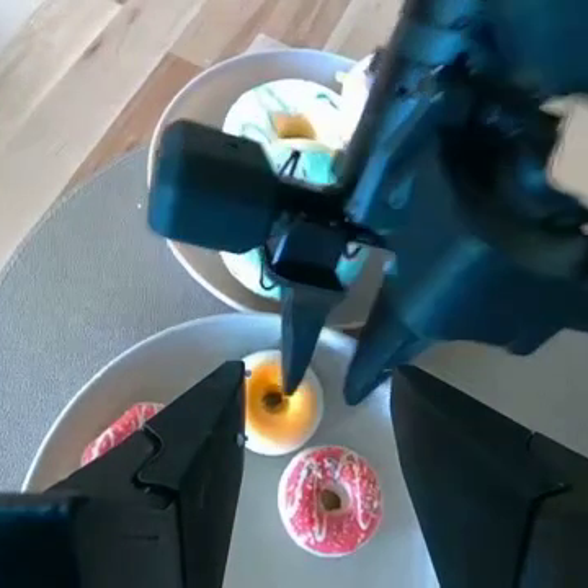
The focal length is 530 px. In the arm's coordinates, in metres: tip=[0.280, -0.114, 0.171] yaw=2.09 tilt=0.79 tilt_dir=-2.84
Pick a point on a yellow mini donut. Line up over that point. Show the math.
Yellow mini donut: at (278, 415)
Spot straight below the gripper: (230, 476)
Gap right in the image ≈ 0.018 m
Gap up in the image ≈ 0.026 m
Image right, in the arm's axes = (cos(yaw), sin(yaw)) = (cos(2.09), sin(2.09)) = (-0.496, 0.868)
Image up, in the arm's axes = (-sin(yaw), cos(yaw)) = (-0.868, -0.496)
Move = gap right * image right + gap up * image up = 0.018 * (-0.496, 0.868) + 0.026 * (-0.868, -0.496) = (-0.031, 0.003) m
Target = tip + move = (0.280, -0.114) + (-0.031, 0.003) = (0.249, -0.111) m
Length of the move = sqrt((-0.031)^2 + 0.003^2) = 0.031 m
Lined up already (within 0.02 m)? 0.031 >= 0.02, so no
